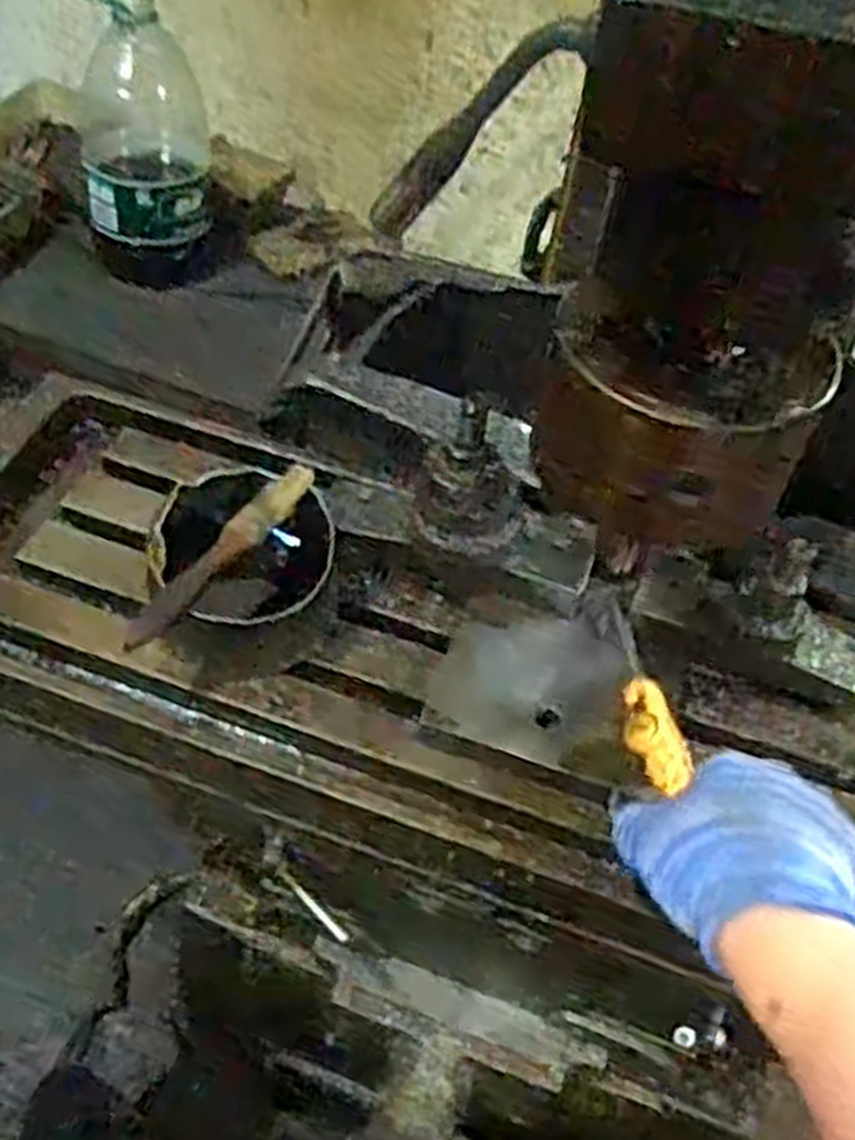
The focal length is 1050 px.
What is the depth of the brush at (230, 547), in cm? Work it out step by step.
Opposite edges: (122, 648), (311, 469)
Physical size across the line of sight ≈ 14.2 cm
Size in pixels = √((311 - 122)² + (648 - 469)²) = 260 px
Depth = focal length × physical size / size in pixels = 1050 × 14.2 / 260 = 57.3 cm
